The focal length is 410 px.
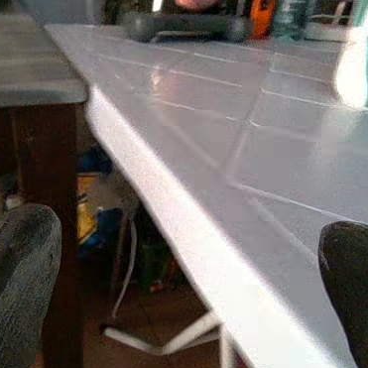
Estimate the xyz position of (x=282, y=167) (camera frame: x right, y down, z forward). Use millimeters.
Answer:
(61, -10, 256)

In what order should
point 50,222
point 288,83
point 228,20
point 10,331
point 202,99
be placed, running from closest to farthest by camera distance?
1. point 10,331
2. point 50,222
3. point 202,99
4. point 288,83
5. point 228,20

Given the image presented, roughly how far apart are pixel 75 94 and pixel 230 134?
0.496 feet

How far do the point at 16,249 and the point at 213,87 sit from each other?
0.341 metres

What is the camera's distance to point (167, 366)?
2.925ft

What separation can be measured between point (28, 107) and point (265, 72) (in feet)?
0.857

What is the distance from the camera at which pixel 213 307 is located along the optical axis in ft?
0.635

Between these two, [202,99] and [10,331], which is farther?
[202,99]

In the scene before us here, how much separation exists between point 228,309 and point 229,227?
1.48 inches

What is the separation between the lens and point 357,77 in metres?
0.377

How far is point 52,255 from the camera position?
0.302ft

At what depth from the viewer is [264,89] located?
0.404 meters

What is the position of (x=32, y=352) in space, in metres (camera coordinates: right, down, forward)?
(-0.031, 0.034, 0.079)

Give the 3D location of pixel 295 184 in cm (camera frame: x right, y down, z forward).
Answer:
(6.4, 0.1, 23.7)

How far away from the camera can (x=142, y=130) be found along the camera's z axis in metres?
0.284

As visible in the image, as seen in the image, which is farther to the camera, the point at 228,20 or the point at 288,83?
the point at 228,20

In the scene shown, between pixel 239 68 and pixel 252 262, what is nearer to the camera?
pixel 252 262

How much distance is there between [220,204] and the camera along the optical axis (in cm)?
21.0

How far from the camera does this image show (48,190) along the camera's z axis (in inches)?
16.31

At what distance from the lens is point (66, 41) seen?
51.1 cm

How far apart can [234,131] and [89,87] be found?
15.1 cm

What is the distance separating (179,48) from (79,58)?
14.9 cm

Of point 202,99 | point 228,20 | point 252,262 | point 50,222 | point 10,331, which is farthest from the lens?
point 228,20
